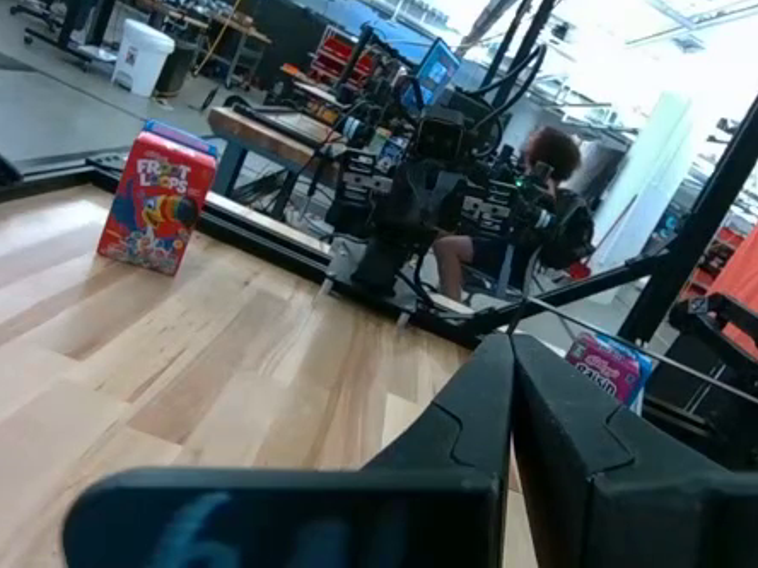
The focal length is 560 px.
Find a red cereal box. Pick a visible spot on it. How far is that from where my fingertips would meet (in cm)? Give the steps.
Where the fingertips would meet: at (515, 362), depth: about 11.0 cm
Red cereal box: at (166, 176), depth: about 51.9 cm
Forward = object depth - fingertip depth = 51.9 - 11.0 = 40.9 cm
Right of the fingertips: about -29.1 cm
Down from the fingertips: about -10.3 cm
Straight-line distance = sqrt(forward^2 + right^2 + down^2) = sqrt(40.9^2 + (-29.1)^2 + (-10.3)^2) = 51.2 cm
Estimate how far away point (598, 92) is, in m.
5.205
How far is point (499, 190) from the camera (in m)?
0.577
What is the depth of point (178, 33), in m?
5.043
